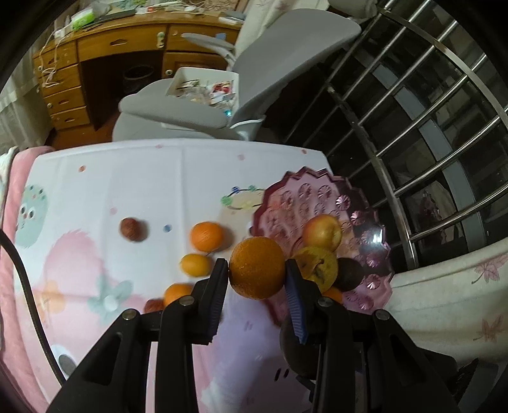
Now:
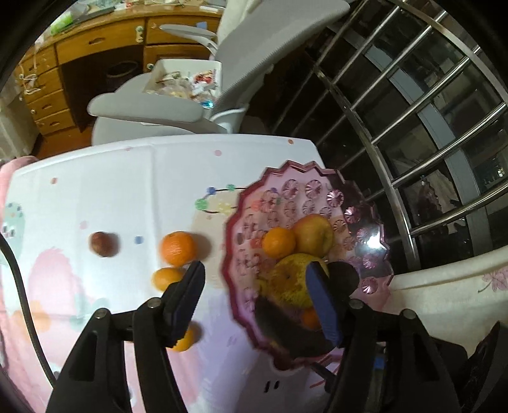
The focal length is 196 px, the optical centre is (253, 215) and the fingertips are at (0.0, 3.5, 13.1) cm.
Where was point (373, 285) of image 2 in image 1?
[376, 281]
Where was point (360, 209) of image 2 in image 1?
[365, 214]
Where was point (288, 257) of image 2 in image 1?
[303, 249]
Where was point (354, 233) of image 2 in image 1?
[359, 234]
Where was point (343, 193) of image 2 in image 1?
[350, 199]
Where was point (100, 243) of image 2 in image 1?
[129, 228]
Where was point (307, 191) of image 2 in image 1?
[319, 195]
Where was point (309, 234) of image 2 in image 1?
[320, 230]
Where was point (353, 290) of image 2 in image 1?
[356, 285]
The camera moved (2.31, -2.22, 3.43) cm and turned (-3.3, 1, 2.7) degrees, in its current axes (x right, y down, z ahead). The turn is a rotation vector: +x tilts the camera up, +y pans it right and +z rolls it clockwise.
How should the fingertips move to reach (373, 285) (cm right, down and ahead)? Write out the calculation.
Same point in image 1: (376, 281)
Lens distortion: large, but it has little effect on this depth
Without the rotation = (376, 281) rotated by (3.3, -1, -2.7) degrees = (372, 262)
Disparity in y = 262 − 285 = -23 px
Pixels from centre = 262 − 215 = 47 px
Depth = (focal length × move down − pixels from centre × move ahead) / disparity = (196 × (-2.22) − 47 × 3.43) / (-23) = (-435.12 − 161.21) / (-23) = -596.33 / (-23) = 25.9 cm
Right of the camera ≈ 19.5 cm
Down from the camera ≈ 11.3 cm
From the fingertips = (right, down, depth) − fingertips = (19.5, 11.3, 25.9) − (0.0, 3.5, 13.1) = (19.5, 7.8, 12.8) cm
Between the fingers? no
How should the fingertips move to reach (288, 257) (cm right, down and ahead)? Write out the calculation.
Same point in image 1: (303, 249)
Lens distortion: small
Without the rotation = (303, 249) rotated by (3.3, -1, -2.7) degrees = (300, 235)
Disparity in y = 235 − 257 = -22 px
Pixels from centre = 235 − 215 = 20 px
Depth = (focal length × move down − pixels from centre × move ahead) / disparity = (196 × (-2.22) − 20 × 3.43) / (-22) = (-435.12 − 68.6) / (-22) = -503.72 / (-22) = 22.9 cm
Right of the camera ≈ 4.3 cm
Down from the camera ≈ 5.1 cm
From the fingertips = (right, down, depth) − fingertips = (4.3, 5.1, 22.9) − (0.0, 3.5, 13.1) = (4.3, 1.6, 9.8) cm
Between the fingers? no
